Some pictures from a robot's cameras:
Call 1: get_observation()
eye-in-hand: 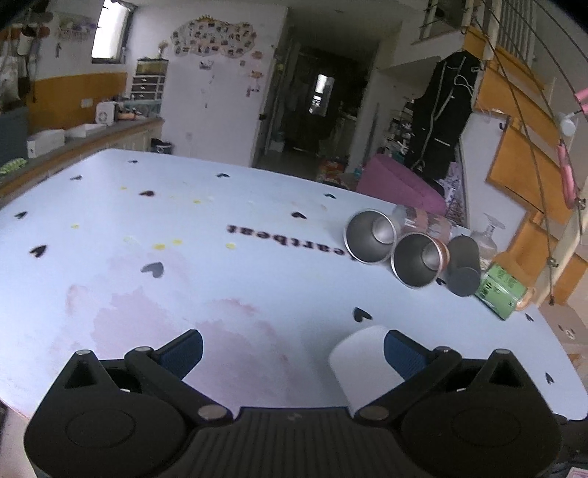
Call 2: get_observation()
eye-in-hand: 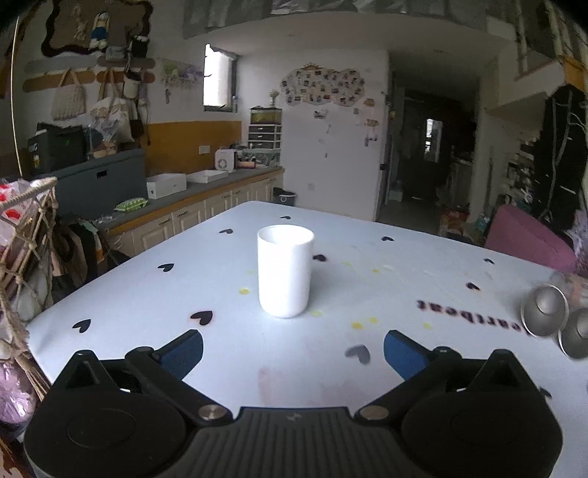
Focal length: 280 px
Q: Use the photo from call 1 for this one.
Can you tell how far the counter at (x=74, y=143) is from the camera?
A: 1.260 m
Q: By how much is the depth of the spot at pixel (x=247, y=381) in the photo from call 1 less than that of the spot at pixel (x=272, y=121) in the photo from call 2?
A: 2.426 m
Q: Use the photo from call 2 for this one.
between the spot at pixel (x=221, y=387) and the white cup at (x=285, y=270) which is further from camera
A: the white cup at (x=285, y=270)
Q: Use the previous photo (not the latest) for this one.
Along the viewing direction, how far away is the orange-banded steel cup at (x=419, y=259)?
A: 0.379 m
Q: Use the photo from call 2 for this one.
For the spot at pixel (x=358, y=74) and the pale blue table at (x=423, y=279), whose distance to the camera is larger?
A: the spot at pixel (x=358, y=74)
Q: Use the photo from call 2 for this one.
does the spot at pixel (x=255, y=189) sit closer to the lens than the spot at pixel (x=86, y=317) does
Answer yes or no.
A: no
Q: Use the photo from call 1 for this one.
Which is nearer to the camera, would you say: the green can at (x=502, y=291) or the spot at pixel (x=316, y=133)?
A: the green can at (x=502, y=291)
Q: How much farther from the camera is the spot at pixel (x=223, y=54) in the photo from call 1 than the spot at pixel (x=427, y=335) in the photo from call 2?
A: 1.731 m
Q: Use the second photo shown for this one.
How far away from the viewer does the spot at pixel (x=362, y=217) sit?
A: 2.853 m
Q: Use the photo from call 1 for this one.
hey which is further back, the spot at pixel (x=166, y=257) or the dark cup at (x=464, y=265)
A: the dark cup at (x=464, y=265)
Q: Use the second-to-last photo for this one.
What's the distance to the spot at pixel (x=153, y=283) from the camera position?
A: 0.271 m
